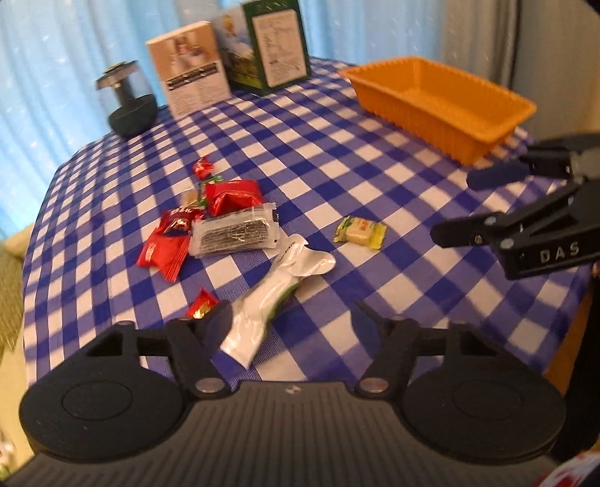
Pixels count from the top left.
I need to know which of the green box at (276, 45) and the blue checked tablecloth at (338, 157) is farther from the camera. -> The green box.
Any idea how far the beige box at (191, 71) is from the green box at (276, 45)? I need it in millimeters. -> 175 mm.
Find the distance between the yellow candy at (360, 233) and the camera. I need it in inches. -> 9.5 in.
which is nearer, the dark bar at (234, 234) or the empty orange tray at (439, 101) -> The dark bar.
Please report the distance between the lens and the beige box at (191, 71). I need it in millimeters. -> 465 mm.
